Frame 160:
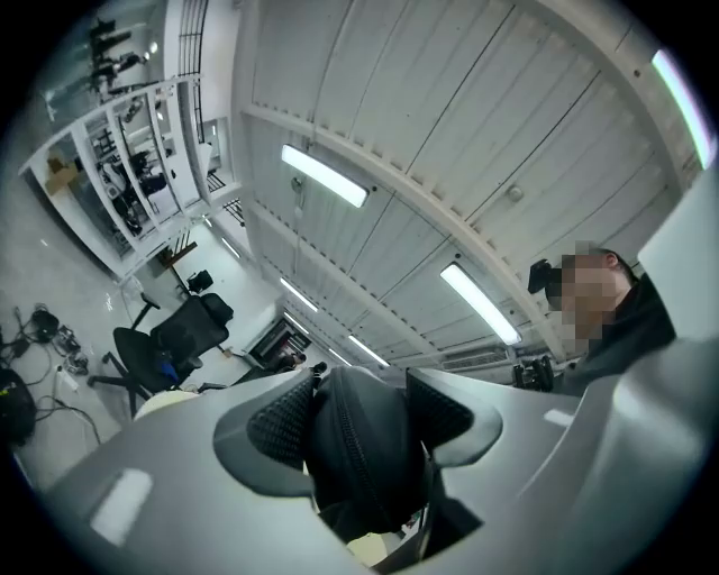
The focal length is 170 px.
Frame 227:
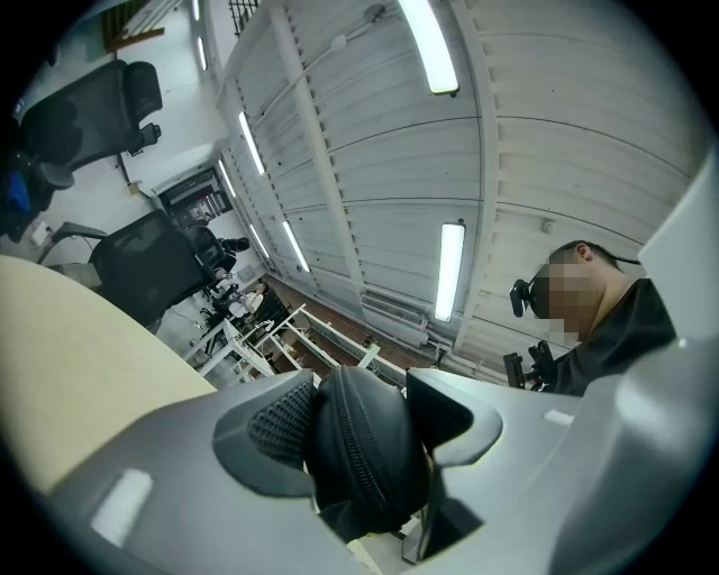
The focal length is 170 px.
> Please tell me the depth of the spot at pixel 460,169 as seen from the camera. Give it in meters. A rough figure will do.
1.2 m
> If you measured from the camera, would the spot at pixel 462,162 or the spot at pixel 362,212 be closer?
The spot at pixel 462,162
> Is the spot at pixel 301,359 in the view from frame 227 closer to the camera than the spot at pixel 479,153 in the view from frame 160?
No
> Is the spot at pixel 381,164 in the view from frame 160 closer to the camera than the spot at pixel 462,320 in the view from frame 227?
Yes
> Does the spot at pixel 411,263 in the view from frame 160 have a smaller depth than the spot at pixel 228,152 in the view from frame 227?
Yes
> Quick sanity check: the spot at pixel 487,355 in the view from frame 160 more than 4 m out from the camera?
No
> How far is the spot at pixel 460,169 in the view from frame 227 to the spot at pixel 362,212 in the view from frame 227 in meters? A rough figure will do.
1.4 m
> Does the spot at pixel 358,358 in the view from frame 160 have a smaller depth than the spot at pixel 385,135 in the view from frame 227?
No
